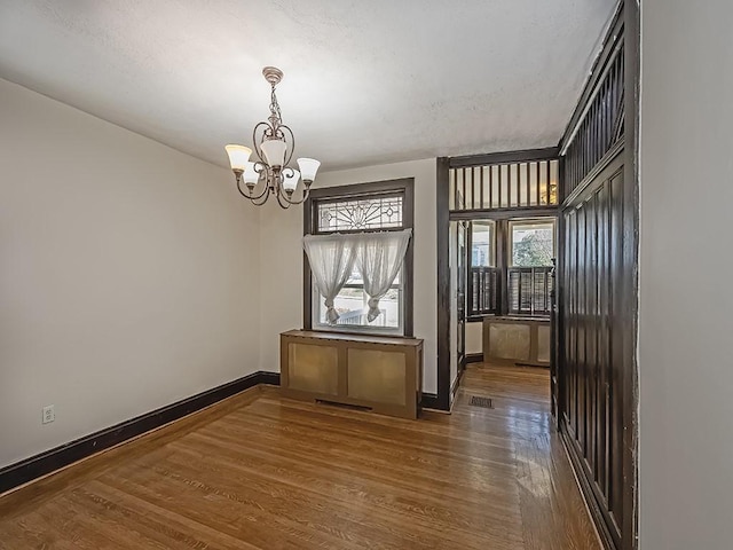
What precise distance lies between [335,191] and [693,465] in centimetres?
384

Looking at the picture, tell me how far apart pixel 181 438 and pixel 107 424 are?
0.59m

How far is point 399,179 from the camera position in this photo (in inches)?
154

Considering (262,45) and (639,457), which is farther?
(262,45)

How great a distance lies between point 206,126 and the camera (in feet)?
9.66

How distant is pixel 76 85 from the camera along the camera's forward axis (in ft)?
7.62

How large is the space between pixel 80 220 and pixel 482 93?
3.16 meters

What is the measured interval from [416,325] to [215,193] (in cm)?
272

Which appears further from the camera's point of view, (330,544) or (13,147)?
(13,147)

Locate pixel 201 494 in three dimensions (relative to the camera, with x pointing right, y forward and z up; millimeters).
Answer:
(-1081, 2266, -1433)

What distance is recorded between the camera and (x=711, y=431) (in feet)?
2.64

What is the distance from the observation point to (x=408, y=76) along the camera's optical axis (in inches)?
86.1

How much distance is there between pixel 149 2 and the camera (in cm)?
160

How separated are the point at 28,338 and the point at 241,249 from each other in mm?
2186

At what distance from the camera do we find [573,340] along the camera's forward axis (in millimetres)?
2684

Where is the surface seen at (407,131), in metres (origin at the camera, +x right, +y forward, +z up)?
(0.36, 3.05, 1.26)

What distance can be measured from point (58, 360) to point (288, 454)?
1.85 m

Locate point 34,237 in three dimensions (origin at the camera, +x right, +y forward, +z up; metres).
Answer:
(-2.32, 2.42, 0.26)

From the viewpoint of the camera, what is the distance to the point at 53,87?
2355 millimetres

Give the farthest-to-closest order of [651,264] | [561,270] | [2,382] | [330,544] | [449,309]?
1. [449,309]
2. [561,270]
3. [2,382]
4. [330,544]
5. [651,264]

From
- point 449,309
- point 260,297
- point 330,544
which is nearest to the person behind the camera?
point 330,544

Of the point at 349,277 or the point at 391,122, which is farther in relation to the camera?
the point at 349,277

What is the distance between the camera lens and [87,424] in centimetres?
275
